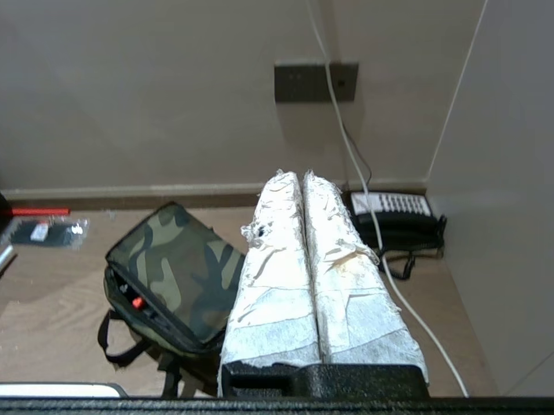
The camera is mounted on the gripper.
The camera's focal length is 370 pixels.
**Question:** If I drew a straight line from the surface at x=51, y=35 to the surface at x=165, y=94, how long would it be?
Options: 77 millimeters | 136 millimeters | 241 millimeters | 427 millimeters
**Answer:** 241 millimeters

**Question:** If I drew a straight line from the surface at x=374, y=83 to the surface at x=21, y=272, how long would it be?
Options: 684 millimeters | 485 millimeters | 966 millimeters | 343 millimeters
**Answer:** 966 millimeters

**Question:** If I drew a straight line from the surface at x=510, y=323 to the surface at x=0, y=374, how long would it be?
Options: 538 millimeters | 995 millimeters
**Answer:** 995 millimeters

